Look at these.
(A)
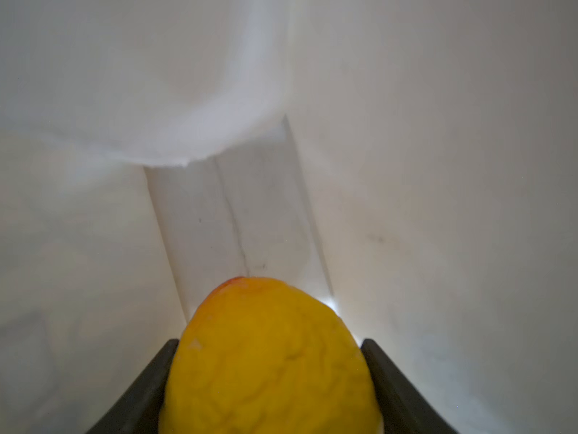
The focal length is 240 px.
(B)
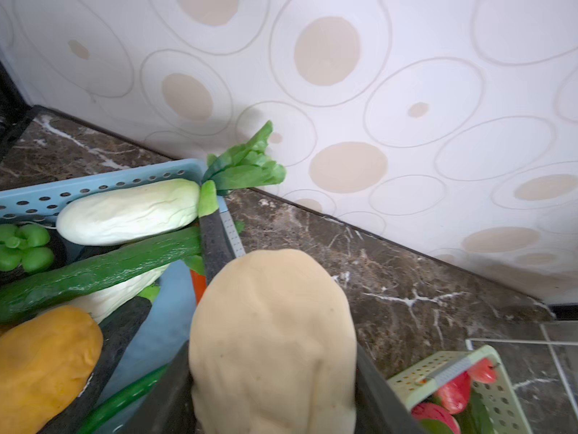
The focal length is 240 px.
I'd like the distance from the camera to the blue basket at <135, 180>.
~23.2 centimeters
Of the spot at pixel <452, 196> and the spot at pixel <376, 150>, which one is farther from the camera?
the spot at pixel <452, 196>
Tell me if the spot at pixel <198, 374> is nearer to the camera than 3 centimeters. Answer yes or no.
no
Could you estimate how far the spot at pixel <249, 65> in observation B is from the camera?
~23.4 centimeters
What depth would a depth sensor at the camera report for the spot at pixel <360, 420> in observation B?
~7.6 centimeters
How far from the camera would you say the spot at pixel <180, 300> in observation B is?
~27.4 centimeters
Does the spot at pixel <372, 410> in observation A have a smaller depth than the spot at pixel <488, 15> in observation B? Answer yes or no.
yes
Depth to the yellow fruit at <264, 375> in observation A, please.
~6.1 centimeters
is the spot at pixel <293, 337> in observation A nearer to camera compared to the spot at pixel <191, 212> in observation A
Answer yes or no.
yes
